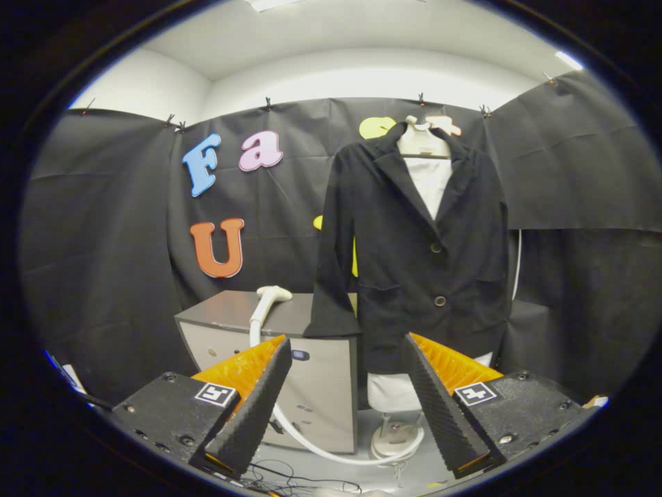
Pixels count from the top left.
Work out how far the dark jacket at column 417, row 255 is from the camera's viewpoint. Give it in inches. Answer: 16.4 in.
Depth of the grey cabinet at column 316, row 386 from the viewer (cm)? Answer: 47.6 cm.
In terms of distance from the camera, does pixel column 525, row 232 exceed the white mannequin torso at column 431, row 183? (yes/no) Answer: Yes.
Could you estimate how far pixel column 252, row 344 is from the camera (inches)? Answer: 17.0 in.
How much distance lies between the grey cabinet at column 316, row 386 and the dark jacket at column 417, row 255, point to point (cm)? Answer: 45.6 cm.
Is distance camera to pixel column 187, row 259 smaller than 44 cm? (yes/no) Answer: No.
